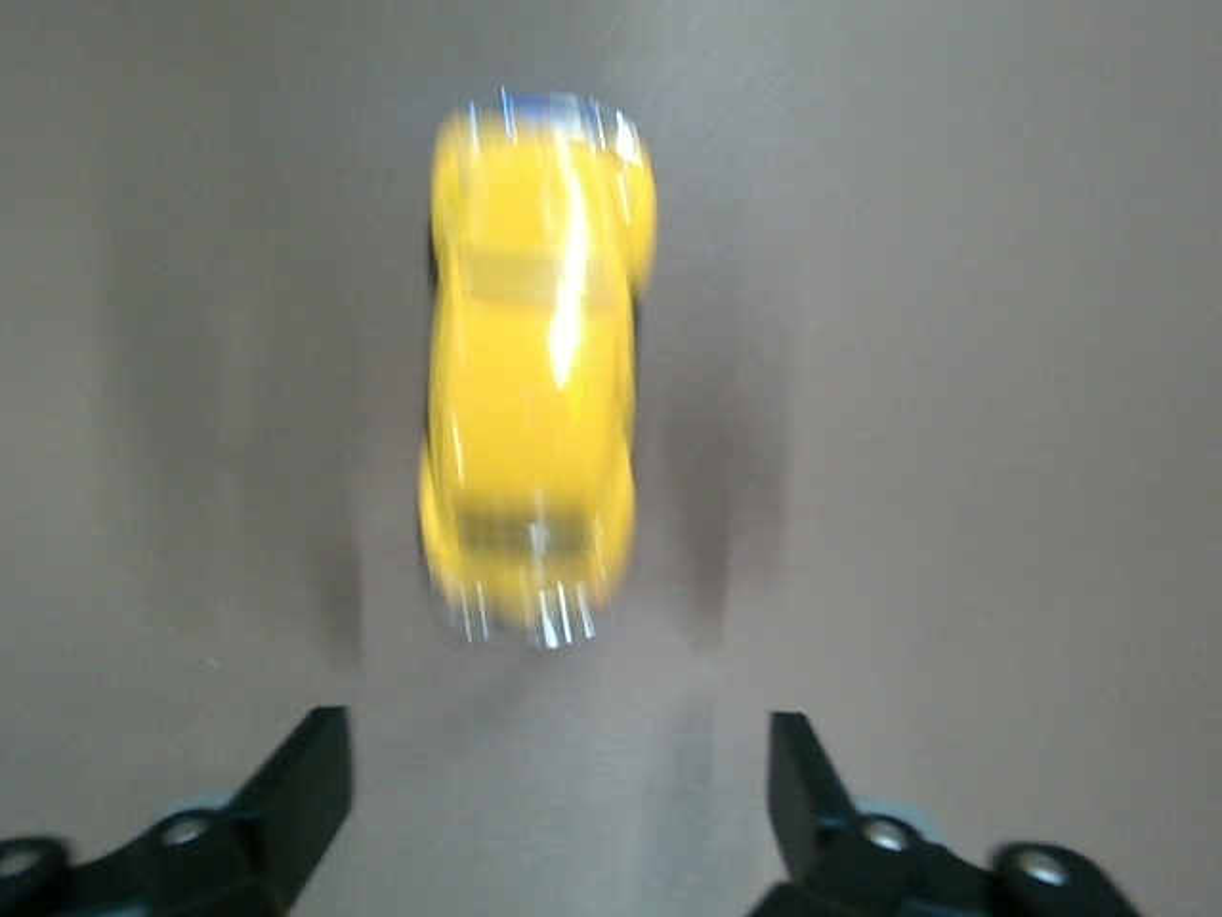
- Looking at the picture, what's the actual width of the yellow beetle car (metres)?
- 0.040 metres
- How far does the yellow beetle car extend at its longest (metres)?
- 0.122 metres
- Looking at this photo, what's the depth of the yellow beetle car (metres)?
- 0.137 metres
